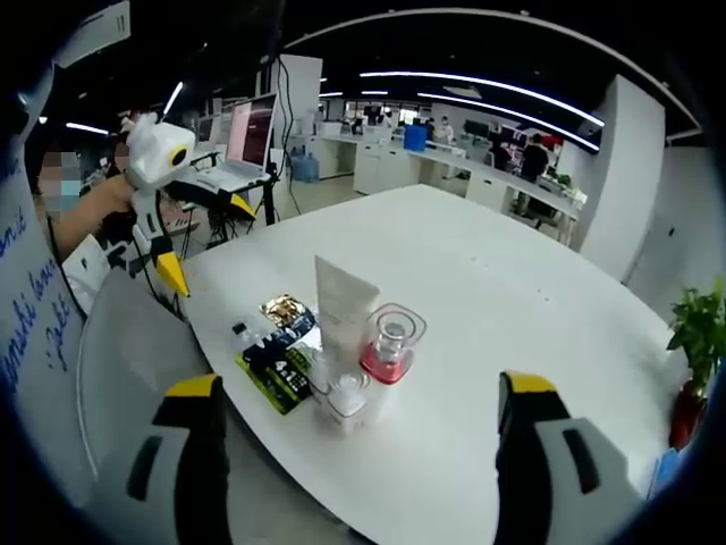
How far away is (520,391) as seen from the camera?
7.6cm

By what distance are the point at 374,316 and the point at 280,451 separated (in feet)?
0.64

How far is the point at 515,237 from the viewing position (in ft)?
2.41

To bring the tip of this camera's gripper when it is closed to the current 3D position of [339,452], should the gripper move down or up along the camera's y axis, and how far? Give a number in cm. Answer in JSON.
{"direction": "down", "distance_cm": 14.3}

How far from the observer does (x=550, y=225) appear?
218.4cm

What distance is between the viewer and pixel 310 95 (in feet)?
11.24

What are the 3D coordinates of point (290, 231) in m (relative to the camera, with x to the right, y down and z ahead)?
(-0.186, -0.105, 0.603)

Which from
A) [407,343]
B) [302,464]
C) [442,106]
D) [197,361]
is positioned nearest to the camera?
[407,343]

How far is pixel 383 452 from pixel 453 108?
6.17 metres

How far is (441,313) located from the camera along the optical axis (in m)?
0.40

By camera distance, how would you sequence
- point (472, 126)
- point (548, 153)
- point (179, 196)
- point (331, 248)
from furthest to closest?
point (472, 126) > point (548, 153) > point (331, 248) > point (179, 196)

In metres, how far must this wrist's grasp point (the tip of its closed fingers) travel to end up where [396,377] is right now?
0.05

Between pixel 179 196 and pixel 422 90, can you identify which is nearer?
pixel 179 196

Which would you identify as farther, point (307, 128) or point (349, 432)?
point (307, 128)

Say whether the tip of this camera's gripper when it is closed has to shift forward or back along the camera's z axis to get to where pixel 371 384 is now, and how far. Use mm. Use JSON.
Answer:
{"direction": "forward", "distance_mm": 47}

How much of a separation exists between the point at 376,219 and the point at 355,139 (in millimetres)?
2764

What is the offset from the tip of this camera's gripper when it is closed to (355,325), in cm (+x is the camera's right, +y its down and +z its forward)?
(-1.6, -1.4, 4.8)

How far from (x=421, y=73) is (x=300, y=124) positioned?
9.148 ft

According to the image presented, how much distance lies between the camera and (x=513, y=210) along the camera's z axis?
98.75 inches

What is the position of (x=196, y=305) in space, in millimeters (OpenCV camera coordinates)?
(-299, 64, 354)

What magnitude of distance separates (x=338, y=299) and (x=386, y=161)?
2.83 metres

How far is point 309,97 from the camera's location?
11.245 feet

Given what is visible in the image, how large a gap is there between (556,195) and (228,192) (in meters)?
3.47

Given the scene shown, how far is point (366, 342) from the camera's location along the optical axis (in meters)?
0.17

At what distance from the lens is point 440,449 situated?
0.683 feet

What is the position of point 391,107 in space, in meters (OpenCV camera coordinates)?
(0.742, -3.994, 4.795)

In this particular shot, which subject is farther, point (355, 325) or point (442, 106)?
point (442, 106)
